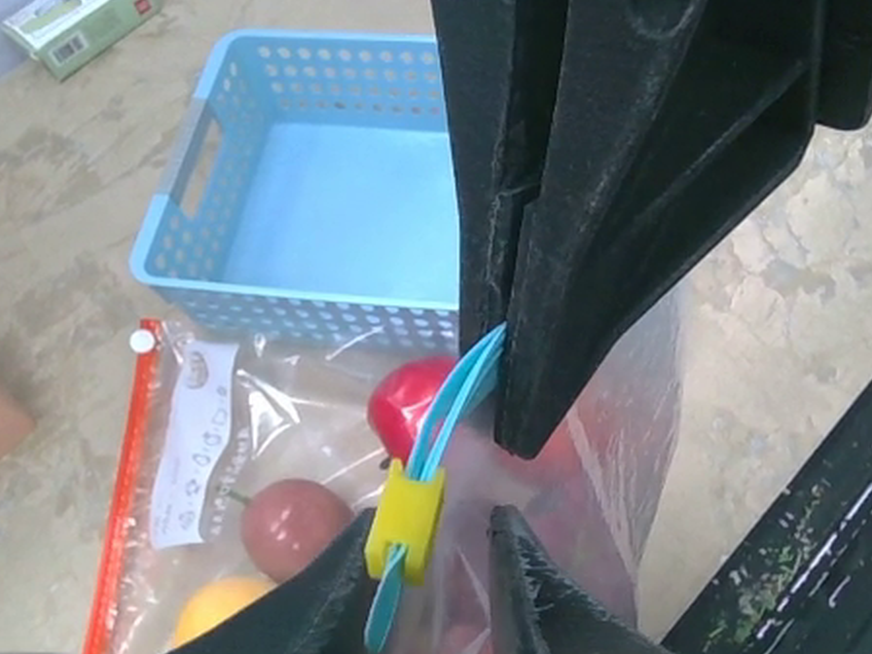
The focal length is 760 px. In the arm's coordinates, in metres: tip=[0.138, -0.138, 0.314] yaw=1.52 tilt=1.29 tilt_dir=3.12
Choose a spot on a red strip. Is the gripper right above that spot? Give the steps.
Red strip: at (141, 398)
Going straight down, the gripper lands at: (439, 521)
Error right in the image ≈ -0.240 m
Error up in the image ≈ 0.175 m
Image right, in the arm's axes = (cos(yaw), sin(yaw)) = (cos(1.52), sin(1.52)) = (0.051, 0.999)
Image up, in the arm's axes = (-sin(yaw), cos(yaw)) = (-0.999, 0.051)
Move = error right × image right + error up × image up = -0.240 × (0.051, 0.999) + 0.175 × (-0.999, 0.051) = (-0.187, -0.231) m
Goal = tip + move = (0.138, -0.138) + (-0.187, -0.231) = (-0.049, -0.369) m
Length of the move = √((-0.187)² + (-0.231)²) = 0.297 m
Lined up (within 0.02 m)? 0.297 ≥ 0.02, so no
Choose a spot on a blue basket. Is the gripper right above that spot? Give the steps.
Blue basket: at (304, 222)
Going straight down, the gripper lands at: (439, 521)
Error right in the image ≈ -0.144 m
Error up in the image ≈ 0.312 m
Image right, in the arm's axes = (cos(yaw), sin(yaw)) = (cos(1.52), sin(1.52)) = (0.051, 0.999)
Image up, in the arm's axes = (-sin(yaw), cos(yaw)) = (-0.999, 0.051)
Move = error right × image right + error up × image up = -0.144 × (0.051, 0.999) + 0.312 × (-0.999, 0.051) = (-0.319, -0.128) m
Goal = tip + move = (0.138, -0.138) + (-0.319, -0.128) = (-0.181, -0.266) m
Length of the move = √((-0.319)² + (-0.128)²) = 0.344 m
Lined up (within 0.02 m)? 0.344 ≥ 0.02, so no
